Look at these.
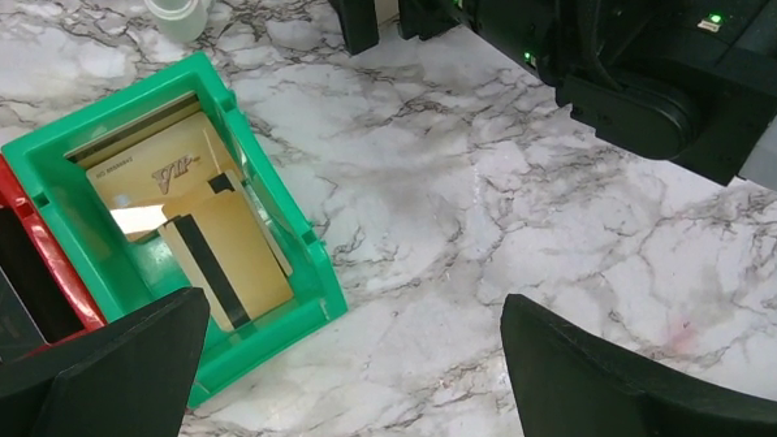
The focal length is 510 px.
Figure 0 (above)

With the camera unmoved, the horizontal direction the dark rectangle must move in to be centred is right.
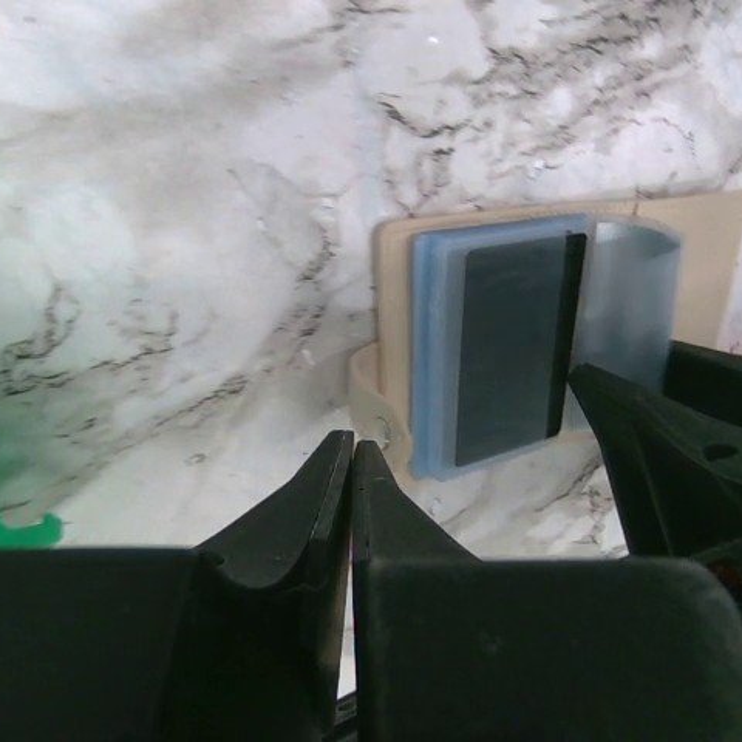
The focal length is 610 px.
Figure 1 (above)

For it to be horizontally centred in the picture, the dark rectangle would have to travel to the left.
